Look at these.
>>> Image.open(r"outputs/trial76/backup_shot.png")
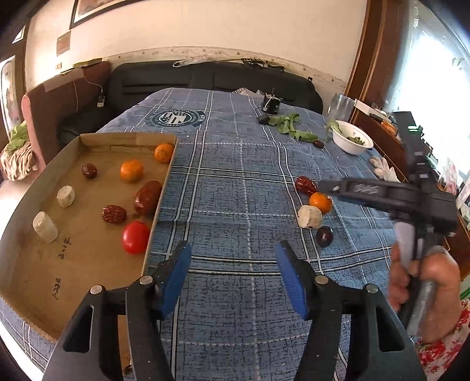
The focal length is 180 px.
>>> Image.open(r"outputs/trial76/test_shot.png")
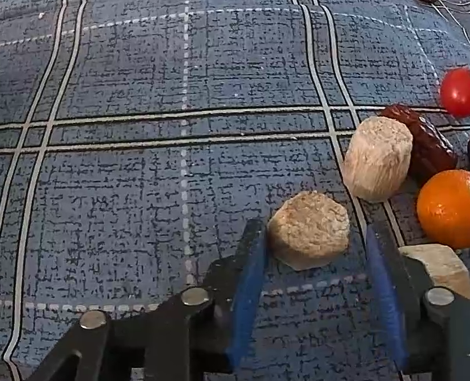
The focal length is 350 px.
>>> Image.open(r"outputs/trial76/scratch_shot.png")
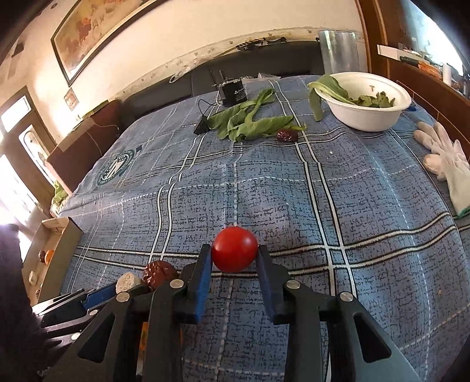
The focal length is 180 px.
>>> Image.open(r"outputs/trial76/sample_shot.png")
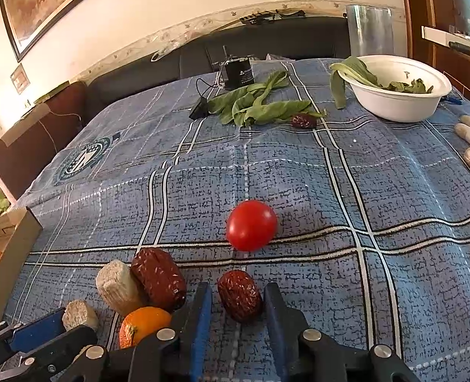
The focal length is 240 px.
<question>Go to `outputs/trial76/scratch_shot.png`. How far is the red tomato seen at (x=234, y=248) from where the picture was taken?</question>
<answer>111 millimetres</answer>
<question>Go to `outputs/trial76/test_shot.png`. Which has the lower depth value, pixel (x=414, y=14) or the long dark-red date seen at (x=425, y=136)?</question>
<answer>The long dark-red date seen at (x=425, y=136)</answer>
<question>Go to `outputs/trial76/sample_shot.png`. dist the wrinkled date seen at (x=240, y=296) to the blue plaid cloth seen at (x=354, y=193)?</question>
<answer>111 millimetres</answer>
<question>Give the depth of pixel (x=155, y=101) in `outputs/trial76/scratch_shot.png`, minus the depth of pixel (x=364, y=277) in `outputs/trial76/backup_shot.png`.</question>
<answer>1019 millimetres</answer>
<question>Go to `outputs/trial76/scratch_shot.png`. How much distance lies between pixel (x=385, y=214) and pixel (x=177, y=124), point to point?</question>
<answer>423 millimetres</answer>
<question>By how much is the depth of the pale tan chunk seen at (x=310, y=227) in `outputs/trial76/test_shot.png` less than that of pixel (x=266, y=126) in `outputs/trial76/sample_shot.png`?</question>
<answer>145 millimetres</answer>
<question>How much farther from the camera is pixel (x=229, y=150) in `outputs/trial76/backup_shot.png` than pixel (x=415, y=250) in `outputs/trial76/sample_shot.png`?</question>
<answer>209 millimetres</answer>
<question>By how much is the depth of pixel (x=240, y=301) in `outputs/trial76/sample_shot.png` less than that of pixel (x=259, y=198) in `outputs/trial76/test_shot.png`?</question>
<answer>33 millimetres</answer>
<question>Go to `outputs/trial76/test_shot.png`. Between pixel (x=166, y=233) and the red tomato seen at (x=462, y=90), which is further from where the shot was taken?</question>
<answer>The red tomato seen at (x=462, y=90)</answer>
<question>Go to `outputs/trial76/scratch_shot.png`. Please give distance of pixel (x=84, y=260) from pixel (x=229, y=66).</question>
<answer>1255 millimetres</answer>
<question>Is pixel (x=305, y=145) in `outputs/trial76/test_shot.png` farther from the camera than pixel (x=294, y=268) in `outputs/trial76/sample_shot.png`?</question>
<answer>Yes</answer>
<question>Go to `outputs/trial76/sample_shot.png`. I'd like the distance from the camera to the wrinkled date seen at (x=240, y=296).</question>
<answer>110 millimetres</answer>
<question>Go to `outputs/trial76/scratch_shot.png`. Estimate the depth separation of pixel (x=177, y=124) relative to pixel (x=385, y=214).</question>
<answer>275 millimetres</answer>
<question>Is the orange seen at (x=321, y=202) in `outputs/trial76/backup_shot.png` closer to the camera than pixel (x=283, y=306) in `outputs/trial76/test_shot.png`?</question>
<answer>No</answer>
